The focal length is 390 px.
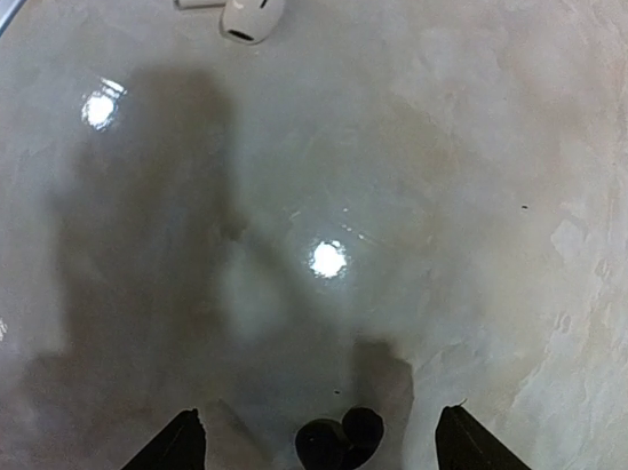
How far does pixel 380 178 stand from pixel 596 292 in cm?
10.2

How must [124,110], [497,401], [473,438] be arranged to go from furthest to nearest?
[497,401]
[124,110]
[473,438]

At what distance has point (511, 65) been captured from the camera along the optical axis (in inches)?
4.44

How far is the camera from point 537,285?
11.9 cm

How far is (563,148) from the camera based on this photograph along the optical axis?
0.118 metres

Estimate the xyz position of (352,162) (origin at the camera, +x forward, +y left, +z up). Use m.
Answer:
(0.106, -0.011, 0.020)

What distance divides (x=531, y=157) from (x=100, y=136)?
134mm

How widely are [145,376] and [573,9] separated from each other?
0.673 feet

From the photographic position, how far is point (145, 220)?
0.321ft

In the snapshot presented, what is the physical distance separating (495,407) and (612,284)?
0.071m

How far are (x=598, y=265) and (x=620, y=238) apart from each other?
18 mm

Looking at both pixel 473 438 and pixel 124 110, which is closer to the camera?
pixel 473 438

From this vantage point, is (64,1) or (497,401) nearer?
(64,1)

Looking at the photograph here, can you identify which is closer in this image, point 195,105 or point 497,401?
point 195,105

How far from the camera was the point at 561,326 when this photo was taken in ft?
0.402

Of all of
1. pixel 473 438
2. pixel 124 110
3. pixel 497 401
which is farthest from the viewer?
pixel 497 401

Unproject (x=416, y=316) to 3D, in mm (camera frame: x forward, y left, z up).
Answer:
(112, -31, -24)

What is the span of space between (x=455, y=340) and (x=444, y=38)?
9.6 centimetres

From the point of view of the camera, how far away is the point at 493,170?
113mm

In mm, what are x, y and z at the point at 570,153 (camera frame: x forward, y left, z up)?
(119, -93, 29)

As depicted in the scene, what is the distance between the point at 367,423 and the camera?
106 mm

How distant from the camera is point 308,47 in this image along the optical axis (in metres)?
0.102

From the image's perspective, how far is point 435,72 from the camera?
0.108 m
